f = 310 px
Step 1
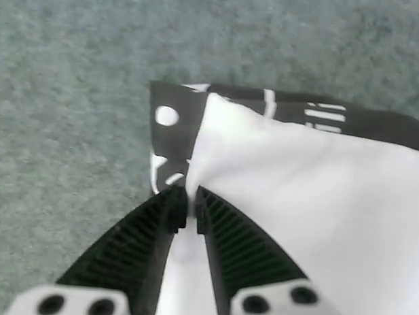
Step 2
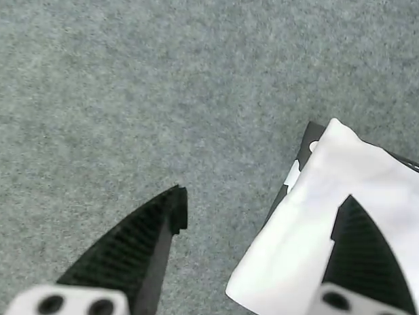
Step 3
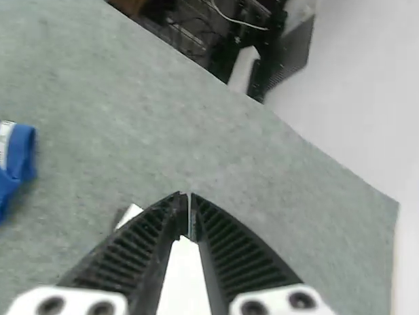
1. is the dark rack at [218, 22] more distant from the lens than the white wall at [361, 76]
Yep.
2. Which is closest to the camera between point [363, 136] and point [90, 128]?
Point [90, 128] is closer.
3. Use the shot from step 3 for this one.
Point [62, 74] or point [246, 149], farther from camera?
Point [246, 149], by depth.
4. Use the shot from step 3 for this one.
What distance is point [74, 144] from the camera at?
Close to 30.6cm.
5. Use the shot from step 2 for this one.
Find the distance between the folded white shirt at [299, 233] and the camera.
It's about 23.0cm away.
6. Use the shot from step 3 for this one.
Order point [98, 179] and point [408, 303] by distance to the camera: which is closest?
Point [98, 179].
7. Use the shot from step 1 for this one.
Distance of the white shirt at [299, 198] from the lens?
16.2cm or so.
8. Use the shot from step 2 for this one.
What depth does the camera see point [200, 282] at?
About 26.0cm.
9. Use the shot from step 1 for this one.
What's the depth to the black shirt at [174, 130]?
Roughly 15.9cm.
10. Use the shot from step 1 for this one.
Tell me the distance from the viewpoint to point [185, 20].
Around 16.6cm.
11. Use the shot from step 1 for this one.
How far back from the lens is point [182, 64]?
Maybe 17.1cm.
